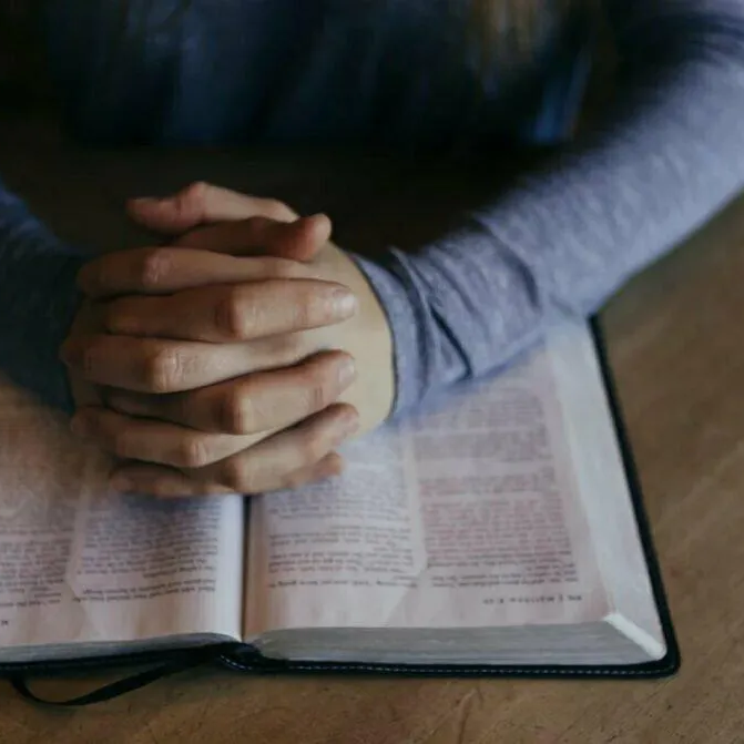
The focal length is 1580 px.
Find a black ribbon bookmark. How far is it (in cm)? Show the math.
Position in the image: (121, 684)
Edges: (21, 695), (221, 652)
Apparent size = √((221 − 21)² + (695 − 652)²) = 205 px
Physical size ≈ 7.3 cm
Depth = focal length × physical size ÷ apparent size = 1580 × 7.3 ÷ 205 = 56.3 cm
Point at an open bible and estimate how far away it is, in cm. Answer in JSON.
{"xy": [272, 568], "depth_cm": 58.2}
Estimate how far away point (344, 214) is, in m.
0.73
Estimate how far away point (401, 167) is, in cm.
75.9
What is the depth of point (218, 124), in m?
0.80
